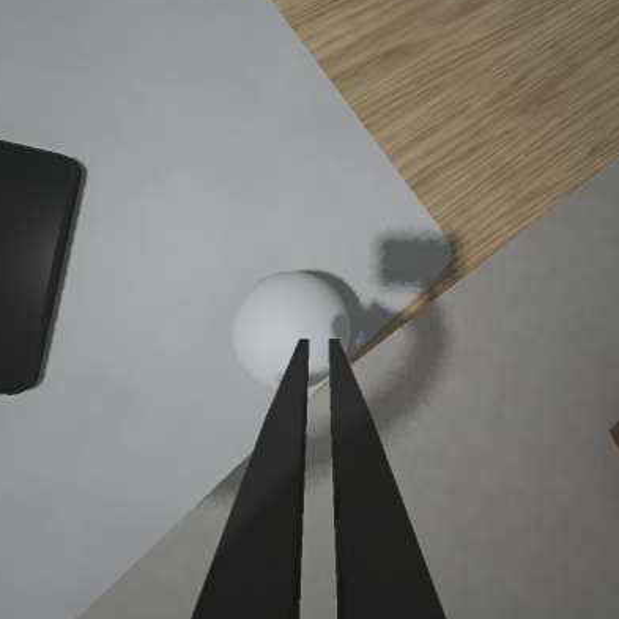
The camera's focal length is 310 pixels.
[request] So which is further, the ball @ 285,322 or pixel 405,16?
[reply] Pixel 405,16
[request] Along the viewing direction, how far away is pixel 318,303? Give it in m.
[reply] 0.163 m
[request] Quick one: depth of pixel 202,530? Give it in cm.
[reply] 99.2 cm
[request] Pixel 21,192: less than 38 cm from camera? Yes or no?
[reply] Yes
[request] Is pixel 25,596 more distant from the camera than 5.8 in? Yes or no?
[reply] Yes
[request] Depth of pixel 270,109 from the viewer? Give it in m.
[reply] 0.200 m
